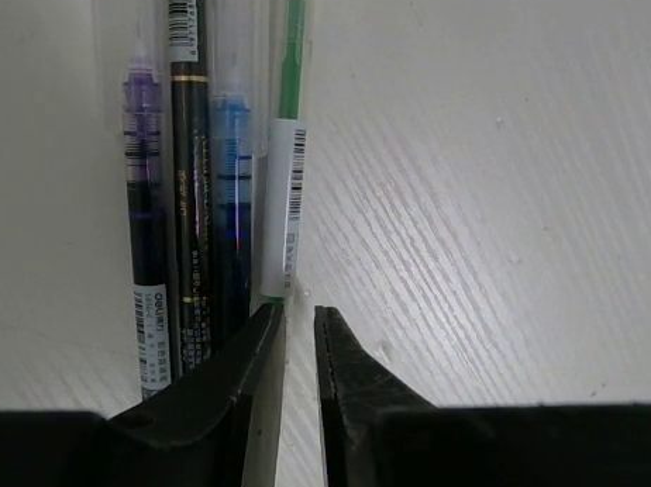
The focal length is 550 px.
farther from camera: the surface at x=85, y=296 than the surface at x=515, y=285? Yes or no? no
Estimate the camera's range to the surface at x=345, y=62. Estimated at 15.5 centimetres.
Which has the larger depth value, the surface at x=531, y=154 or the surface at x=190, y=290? The surface at x=531, y=154 is the more distant one.
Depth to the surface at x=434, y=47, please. 16.0 centimetres or so.
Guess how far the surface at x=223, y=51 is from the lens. 14.5 centimetres from the camera.
